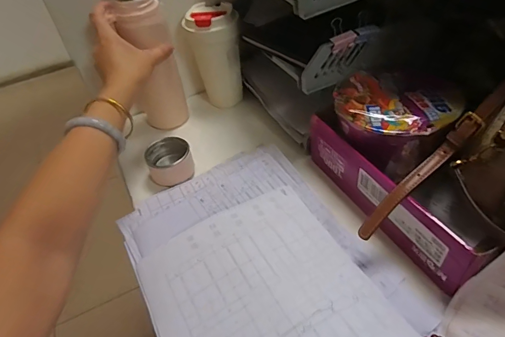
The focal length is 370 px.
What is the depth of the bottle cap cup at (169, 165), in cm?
53.0
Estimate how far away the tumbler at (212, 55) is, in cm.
61.2
